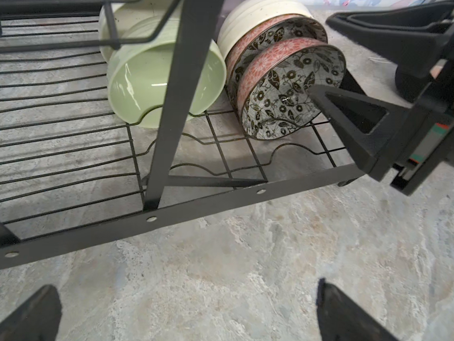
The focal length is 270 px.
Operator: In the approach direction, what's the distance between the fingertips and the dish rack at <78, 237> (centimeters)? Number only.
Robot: 8.2
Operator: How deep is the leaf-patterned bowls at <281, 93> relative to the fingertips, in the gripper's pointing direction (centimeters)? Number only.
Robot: 23.4
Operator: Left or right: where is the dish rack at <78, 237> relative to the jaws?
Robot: left
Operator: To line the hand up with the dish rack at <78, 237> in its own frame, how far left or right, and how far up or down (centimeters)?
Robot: left: 8.1 / down: 5.6
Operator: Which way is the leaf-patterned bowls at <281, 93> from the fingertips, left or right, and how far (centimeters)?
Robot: right: 10.3
